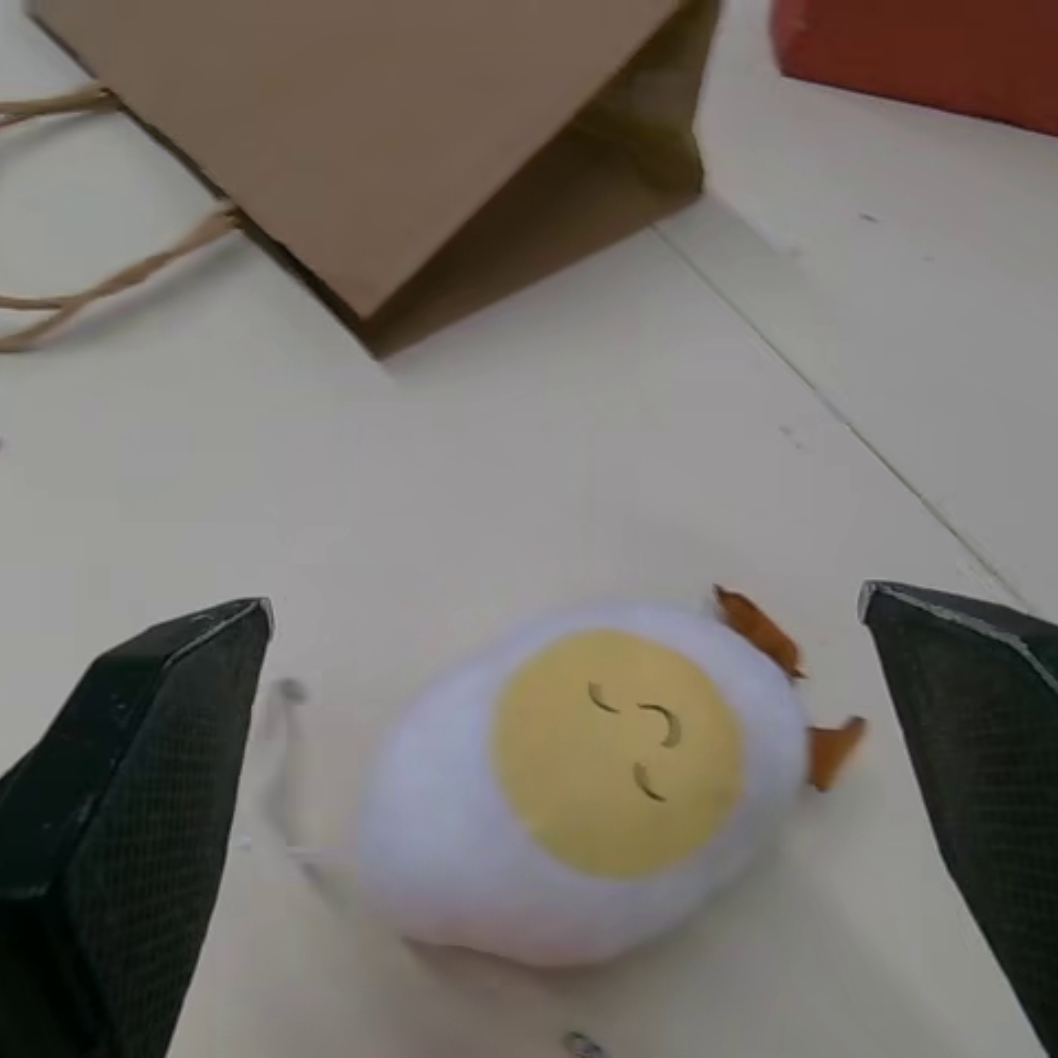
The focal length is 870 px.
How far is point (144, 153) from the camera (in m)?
0.279
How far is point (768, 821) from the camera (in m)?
0.166
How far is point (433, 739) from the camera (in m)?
0.158
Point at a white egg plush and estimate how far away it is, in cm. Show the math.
Position in the image: (602, 765)
Opposite edges: (478, 657), (700, 905)
Size in the image = sqrt((700 - 478)^2 + (905 - 657)^2) = 333 px
Actual size ≈ 6.1 cm
Depth = focal length * actual size / size in the image = 870 * 6.1 / 333 = 15.9 cm
